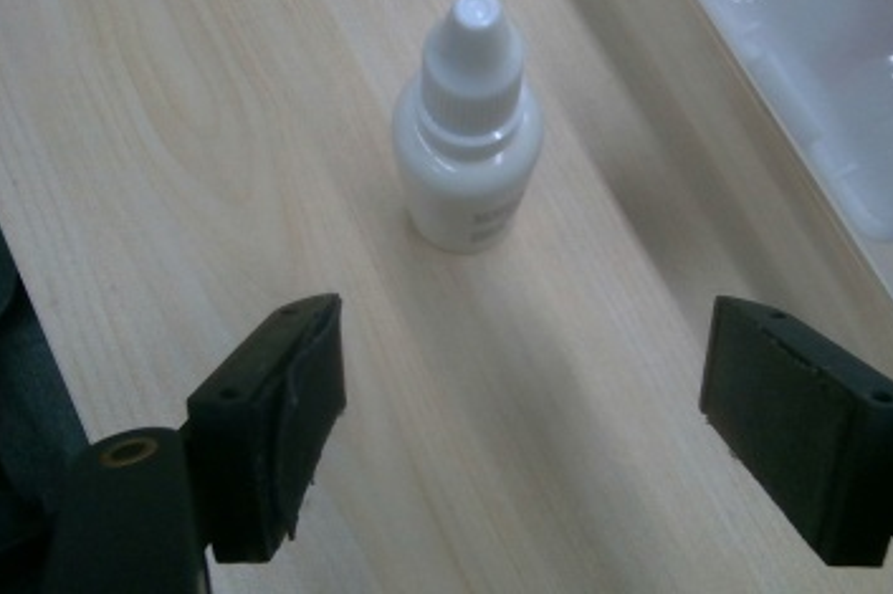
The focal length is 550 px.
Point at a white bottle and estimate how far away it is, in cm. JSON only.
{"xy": [466, 122], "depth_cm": 9.3}
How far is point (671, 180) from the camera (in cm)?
16.1
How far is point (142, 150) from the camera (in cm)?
15.7
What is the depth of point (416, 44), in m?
0.17
